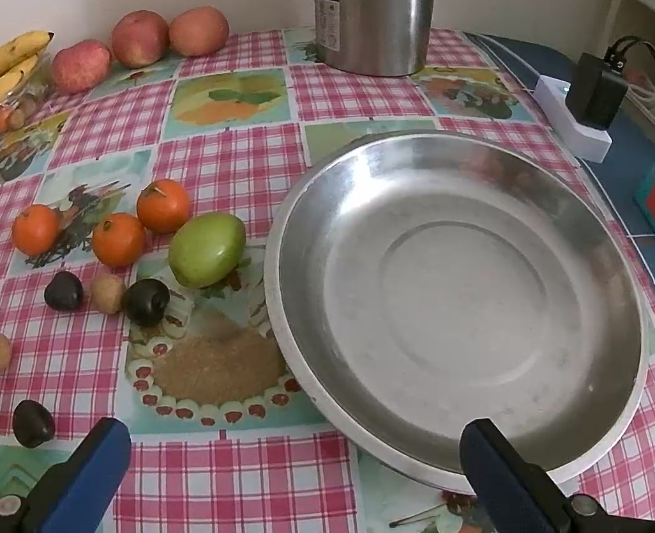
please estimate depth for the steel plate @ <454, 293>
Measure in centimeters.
22.8 cm

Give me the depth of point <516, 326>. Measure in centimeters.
21.6 cm

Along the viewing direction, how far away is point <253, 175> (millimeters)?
284 mm

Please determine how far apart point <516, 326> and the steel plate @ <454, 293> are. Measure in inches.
1.7 in

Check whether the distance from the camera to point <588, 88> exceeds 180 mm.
Yes

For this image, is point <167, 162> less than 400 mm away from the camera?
Yes

